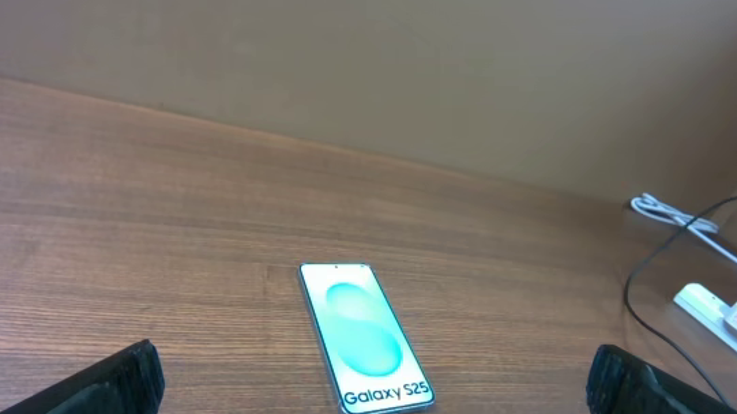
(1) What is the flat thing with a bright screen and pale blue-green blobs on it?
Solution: A smartphone
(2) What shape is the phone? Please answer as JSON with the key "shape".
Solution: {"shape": "rounded rectangle"}
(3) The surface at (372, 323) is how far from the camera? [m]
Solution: 0.349 metres.
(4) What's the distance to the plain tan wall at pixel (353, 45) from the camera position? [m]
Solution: 0.573 metres.
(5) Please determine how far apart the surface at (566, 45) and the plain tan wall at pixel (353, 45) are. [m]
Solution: 0.318 metres.
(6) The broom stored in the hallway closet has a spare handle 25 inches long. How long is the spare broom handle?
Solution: 25 inches
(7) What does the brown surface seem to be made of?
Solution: Wood or wood laminate
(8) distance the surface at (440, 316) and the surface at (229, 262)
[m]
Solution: 0.190 metres.
